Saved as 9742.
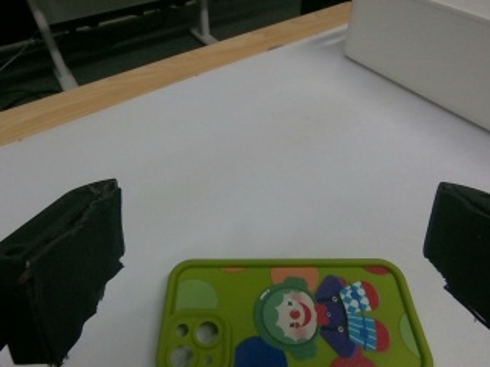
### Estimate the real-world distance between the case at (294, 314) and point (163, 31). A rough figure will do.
~2.03 m

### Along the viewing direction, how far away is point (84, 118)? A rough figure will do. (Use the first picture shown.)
~0.34 m

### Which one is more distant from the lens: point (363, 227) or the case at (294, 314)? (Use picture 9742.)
point (363, 227)

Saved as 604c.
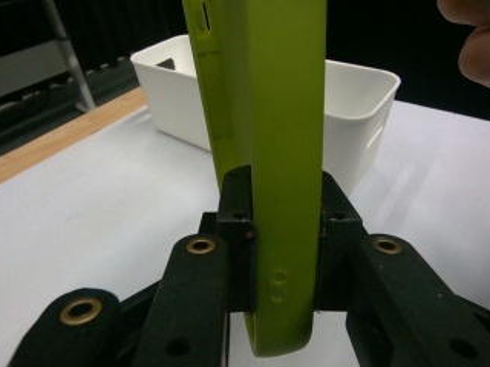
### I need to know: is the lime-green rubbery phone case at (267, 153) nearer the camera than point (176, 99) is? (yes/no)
yes

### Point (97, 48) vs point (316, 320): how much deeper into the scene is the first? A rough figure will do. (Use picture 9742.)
~1.58 m

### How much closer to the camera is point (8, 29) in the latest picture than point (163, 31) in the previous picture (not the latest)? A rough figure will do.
0.30 m

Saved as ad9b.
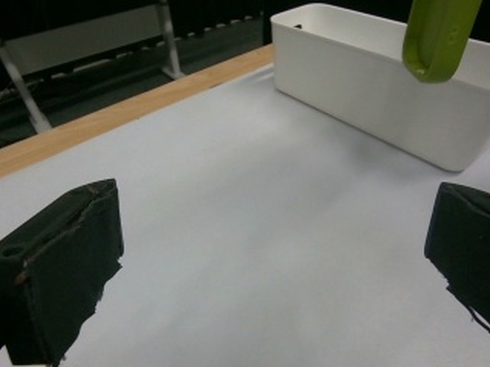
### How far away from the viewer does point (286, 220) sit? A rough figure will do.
~0.30 m

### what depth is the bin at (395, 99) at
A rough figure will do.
~0.33 m

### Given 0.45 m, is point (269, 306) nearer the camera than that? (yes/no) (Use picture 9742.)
yes

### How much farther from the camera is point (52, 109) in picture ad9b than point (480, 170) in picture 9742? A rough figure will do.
1.42 m

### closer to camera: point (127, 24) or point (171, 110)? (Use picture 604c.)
point (171, 110)

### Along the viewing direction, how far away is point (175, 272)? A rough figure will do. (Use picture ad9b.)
~0.26 m

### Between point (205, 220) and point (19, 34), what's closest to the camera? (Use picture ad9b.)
point (205, 220)

